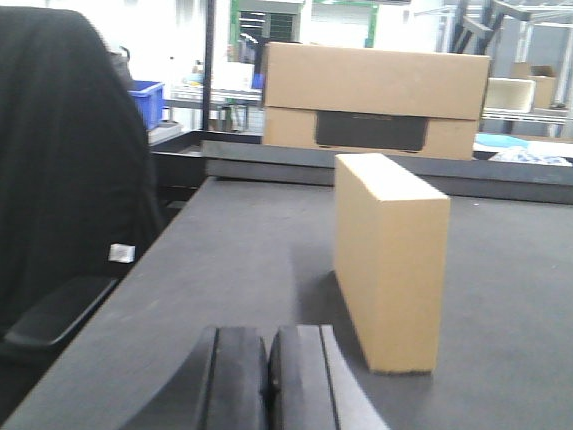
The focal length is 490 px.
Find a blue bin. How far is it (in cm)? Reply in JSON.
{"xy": [147, 94], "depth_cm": 184.6}
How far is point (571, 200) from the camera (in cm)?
108.6
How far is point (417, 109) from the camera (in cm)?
107.6
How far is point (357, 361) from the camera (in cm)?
42.5
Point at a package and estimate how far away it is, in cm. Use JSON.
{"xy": [332, 97], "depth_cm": 106.8}
